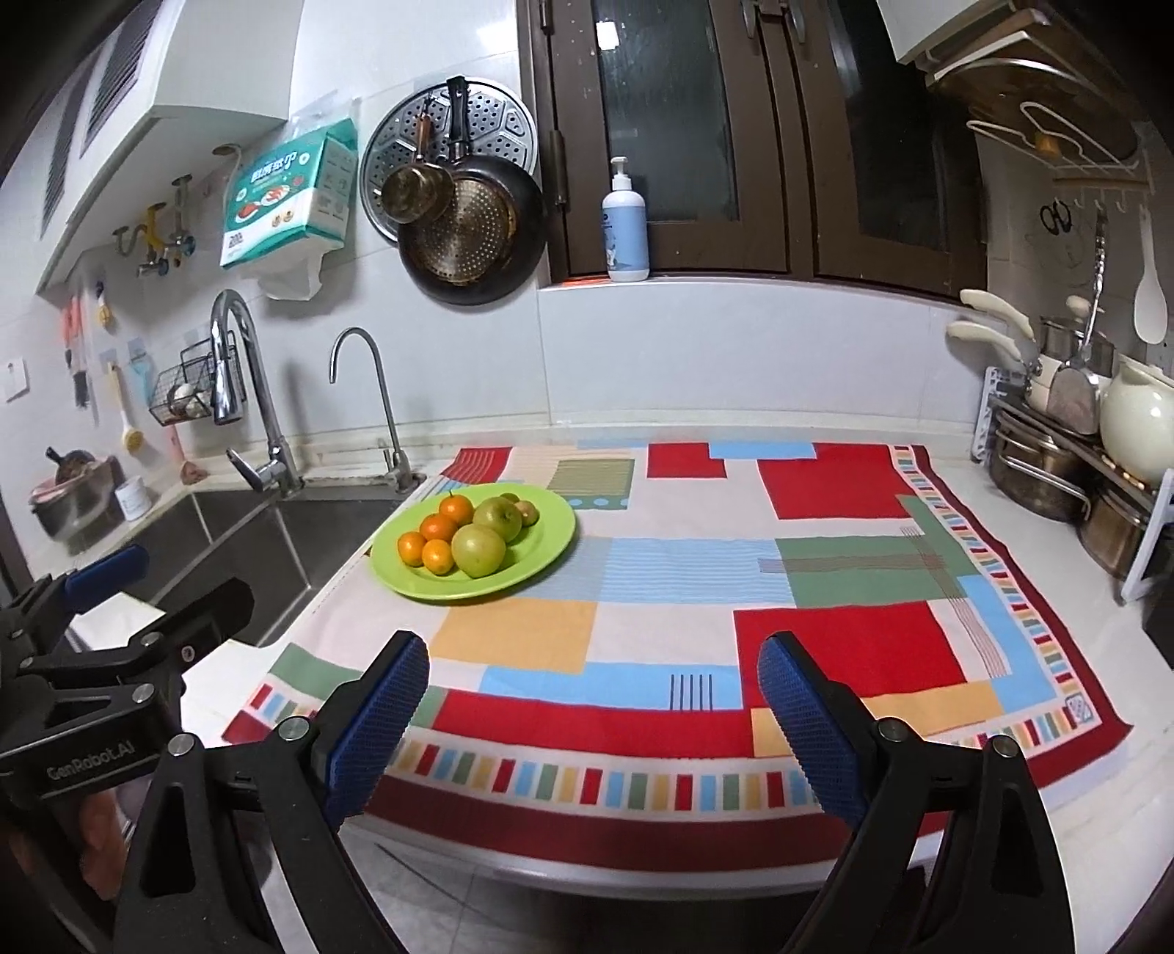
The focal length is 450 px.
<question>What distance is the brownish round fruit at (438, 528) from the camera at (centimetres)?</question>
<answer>Approximately 44.6 cm.</answer>
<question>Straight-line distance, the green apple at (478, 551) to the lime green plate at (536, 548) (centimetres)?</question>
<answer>approx 6.7 cm</answer>
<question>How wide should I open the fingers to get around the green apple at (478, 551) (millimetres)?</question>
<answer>Somewhere near 50 mm.</answer>
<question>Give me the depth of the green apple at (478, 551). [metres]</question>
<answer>It's roughly 0.393 m from the lens.</answer>
